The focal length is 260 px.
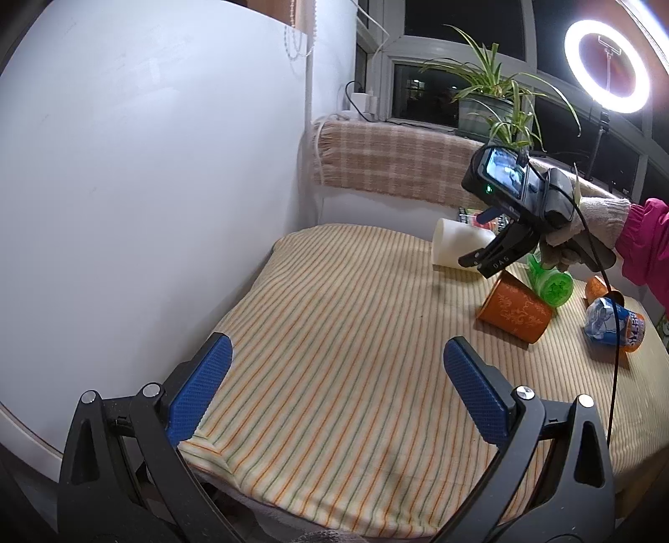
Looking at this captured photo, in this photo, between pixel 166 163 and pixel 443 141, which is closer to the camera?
pixel 166 163

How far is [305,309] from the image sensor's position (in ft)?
0.952

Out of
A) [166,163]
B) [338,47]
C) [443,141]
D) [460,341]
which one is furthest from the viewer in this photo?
[338,47]

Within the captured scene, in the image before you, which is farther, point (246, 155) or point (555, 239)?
point (246, 155)

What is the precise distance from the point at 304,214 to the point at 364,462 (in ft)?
1.577

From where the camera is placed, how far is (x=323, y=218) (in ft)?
1.815

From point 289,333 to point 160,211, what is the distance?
19.2 centimetres

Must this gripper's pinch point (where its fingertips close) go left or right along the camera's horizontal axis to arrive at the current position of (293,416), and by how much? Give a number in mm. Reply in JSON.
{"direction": "left", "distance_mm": 34}

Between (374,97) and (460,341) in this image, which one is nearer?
(460,341)

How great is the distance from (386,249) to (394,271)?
6.4cm

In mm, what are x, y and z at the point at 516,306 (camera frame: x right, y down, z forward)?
(200, 47, 231)

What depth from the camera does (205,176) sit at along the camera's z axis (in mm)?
273

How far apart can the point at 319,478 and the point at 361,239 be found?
36.9cm

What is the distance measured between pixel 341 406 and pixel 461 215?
0.362 metres

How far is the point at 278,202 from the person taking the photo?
44.9 cm

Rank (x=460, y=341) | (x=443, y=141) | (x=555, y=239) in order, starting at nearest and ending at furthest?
(x=460, y=341) < (x=555, y=239) < (x=443, y=141)

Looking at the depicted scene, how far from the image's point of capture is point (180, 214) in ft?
0.827

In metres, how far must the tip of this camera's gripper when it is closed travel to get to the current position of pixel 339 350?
0.124

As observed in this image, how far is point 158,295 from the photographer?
24.1cm

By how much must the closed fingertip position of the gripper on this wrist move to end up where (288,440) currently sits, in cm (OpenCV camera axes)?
(-3.6, 10.1, 3.2)

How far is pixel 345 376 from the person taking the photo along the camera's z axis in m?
0.219

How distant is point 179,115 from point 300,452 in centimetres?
33.8

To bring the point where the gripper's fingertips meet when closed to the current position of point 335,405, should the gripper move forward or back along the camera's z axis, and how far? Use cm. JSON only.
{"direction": "forward", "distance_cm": 6.2}

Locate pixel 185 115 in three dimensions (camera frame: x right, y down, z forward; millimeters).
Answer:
(-164, -164, 212)

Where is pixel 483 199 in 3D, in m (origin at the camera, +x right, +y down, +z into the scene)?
(0.148, -0.066, 0.222)

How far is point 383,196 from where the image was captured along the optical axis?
0.487 m

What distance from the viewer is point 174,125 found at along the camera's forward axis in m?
0.204
